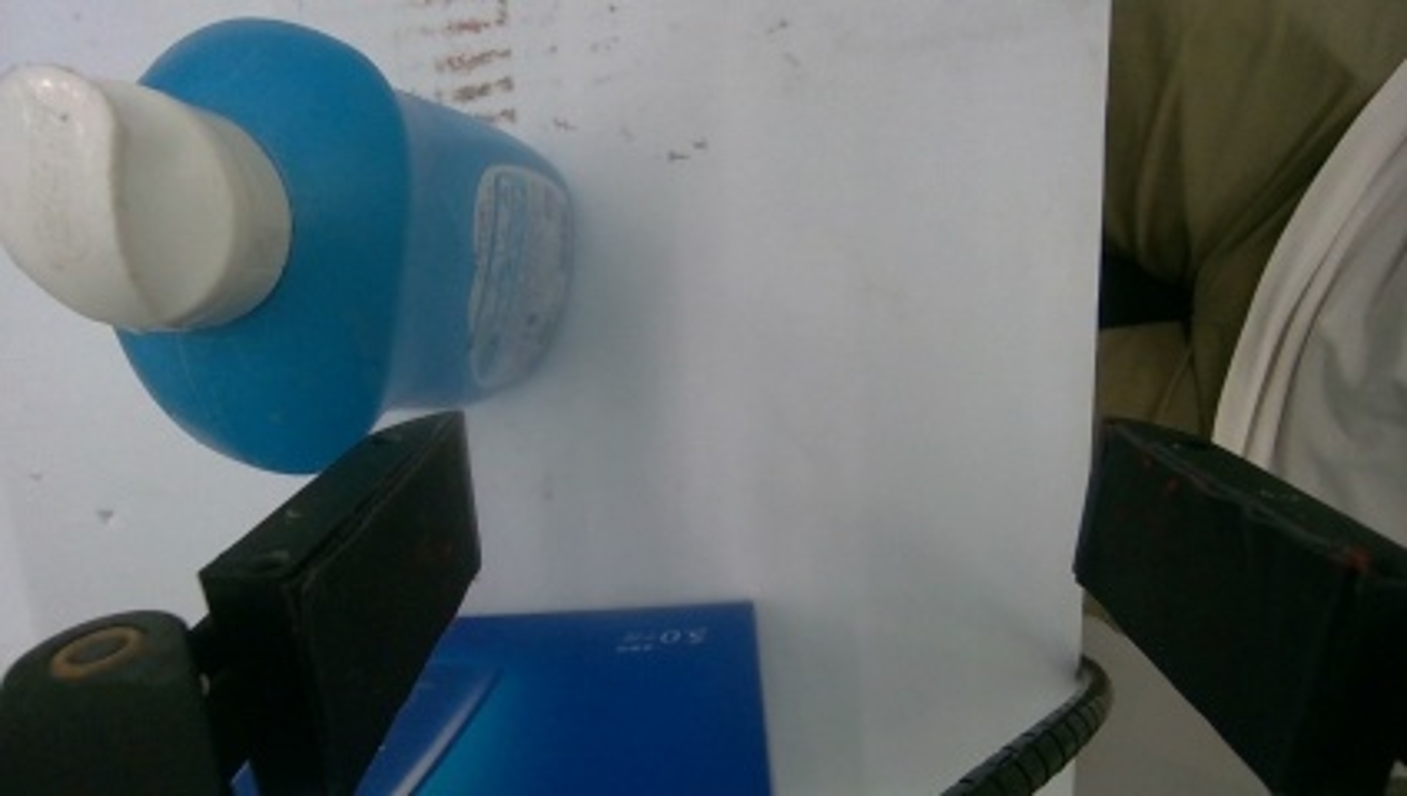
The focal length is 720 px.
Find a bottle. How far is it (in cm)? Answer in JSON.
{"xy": [306, 230], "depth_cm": 10.8}
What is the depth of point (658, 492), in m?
0.281
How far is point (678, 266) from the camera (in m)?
0.267
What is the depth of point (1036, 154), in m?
0.260
